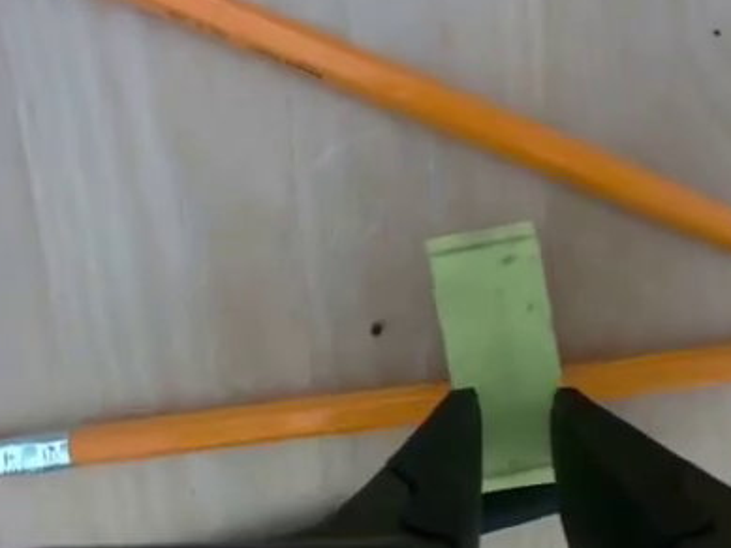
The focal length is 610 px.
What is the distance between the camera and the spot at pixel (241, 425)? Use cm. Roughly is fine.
12 centimetres.
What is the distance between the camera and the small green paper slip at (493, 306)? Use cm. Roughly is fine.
10 centimetres.
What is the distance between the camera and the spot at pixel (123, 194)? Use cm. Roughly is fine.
12 centimetres.
